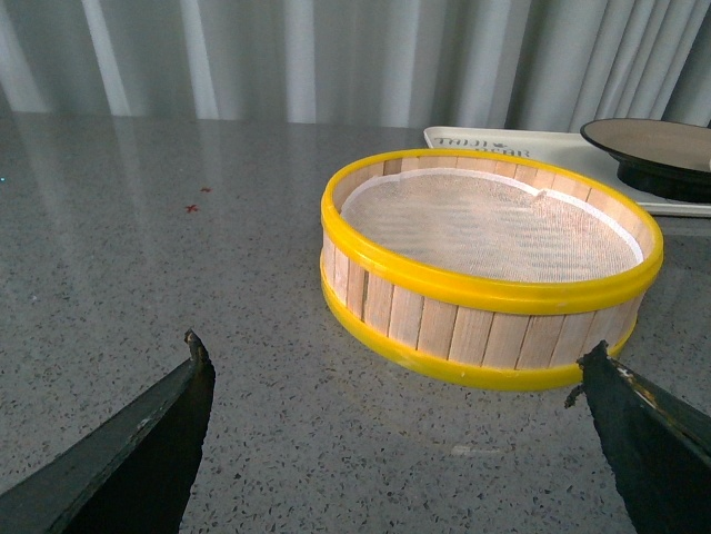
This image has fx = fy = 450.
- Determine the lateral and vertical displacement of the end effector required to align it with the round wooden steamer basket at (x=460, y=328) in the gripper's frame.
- right by 44 mm, then down by 66 mm
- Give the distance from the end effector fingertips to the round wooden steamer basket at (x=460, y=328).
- 129 mm
